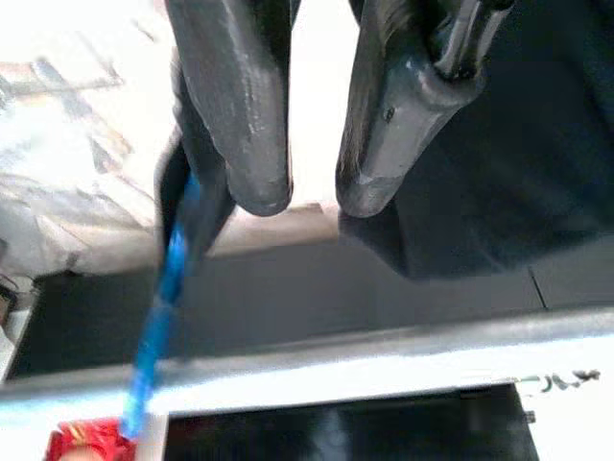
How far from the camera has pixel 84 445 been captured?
3.885ft

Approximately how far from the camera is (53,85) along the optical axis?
3.108 feet

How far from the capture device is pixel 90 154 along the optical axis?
3.733 ft

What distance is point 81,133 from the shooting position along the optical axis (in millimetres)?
1073

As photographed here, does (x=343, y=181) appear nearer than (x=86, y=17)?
Yes

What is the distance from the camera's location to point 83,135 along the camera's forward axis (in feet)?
3.54

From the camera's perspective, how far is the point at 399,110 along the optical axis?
0.06m

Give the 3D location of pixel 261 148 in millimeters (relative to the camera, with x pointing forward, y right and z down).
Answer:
(69, -8, -15)

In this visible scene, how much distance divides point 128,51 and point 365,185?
1006mm

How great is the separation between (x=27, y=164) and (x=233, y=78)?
1.40 metres

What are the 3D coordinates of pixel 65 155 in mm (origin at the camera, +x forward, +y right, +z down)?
(1140, -725, -235)

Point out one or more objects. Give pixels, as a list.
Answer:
- rail [384, 360]
- blue hanger [158, 318]

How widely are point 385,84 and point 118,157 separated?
4.120 feet

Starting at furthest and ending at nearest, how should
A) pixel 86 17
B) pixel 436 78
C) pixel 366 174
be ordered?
pixel 86 17 > pixel 366 174 > pixel 436 78

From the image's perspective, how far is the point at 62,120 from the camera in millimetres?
1036

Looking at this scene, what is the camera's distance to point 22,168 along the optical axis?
3.861 feet

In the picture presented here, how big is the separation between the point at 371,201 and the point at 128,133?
3.798ft

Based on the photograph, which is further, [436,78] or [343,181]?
[343,181]
